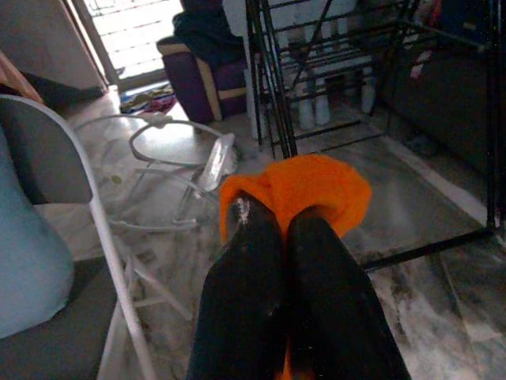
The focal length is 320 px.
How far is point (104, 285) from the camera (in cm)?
56.7
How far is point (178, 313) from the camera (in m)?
0.909
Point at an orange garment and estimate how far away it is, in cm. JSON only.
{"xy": [304, 186], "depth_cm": 8.7}
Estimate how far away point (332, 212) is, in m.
0.089
